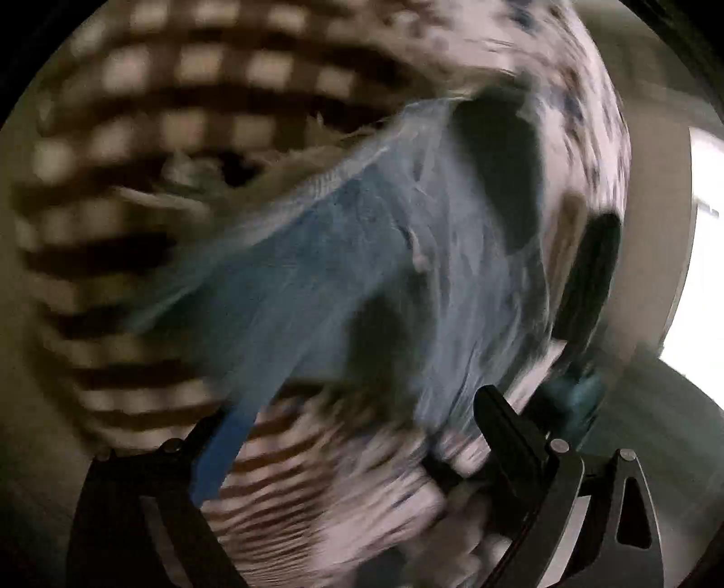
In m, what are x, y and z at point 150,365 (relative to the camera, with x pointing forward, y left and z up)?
(0.152, 0.152, -0.042)

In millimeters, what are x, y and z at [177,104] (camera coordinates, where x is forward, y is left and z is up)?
(98, 104, 113)

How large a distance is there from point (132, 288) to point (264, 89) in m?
0.144

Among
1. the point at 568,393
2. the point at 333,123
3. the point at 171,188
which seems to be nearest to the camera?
the point at 171,188

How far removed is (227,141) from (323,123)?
0.062 metres

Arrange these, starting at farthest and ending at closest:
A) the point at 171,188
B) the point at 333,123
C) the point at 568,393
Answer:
the point at 568,393
the point at 333,123
the point at 171,188

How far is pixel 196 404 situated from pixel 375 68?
0.949 feet

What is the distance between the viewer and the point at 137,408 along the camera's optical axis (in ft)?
0.508

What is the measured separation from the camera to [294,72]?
12.2 centimetres

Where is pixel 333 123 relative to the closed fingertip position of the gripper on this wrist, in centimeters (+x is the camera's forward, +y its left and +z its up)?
(2.3, 1.9, 15.5)

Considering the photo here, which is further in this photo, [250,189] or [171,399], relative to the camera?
[171,399]

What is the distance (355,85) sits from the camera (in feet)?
0.480

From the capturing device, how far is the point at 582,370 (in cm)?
86.2

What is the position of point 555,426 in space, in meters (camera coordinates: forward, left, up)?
(0.676, -0.623, -0.389)

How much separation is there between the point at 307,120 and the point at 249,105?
4.0cm

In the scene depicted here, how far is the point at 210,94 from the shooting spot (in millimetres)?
105

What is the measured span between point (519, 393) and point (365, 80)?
609mm

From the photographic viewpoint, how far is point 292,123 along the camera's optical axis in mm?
141

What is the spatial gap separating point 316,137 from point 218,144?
63 millimetres

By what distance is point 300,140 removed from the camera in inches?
5.86

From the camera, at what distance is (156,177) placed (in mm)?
112

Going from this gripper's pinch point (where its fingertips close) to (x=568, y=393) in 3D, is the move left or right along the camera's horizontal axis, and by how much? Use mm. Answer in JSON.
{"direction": "right", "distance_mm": 675}

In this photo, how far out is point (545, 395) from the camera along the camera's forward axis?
0.666 metres

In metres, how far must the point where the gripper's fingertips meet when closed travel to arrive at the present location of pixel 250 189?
0.122

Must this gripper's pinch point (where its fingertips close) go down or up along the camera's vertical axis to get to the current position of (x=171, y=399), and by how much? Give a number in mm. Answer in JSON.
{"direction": "down", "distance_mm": 38}

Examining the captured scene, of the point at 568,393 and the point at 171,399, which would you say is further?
the point at 568,393
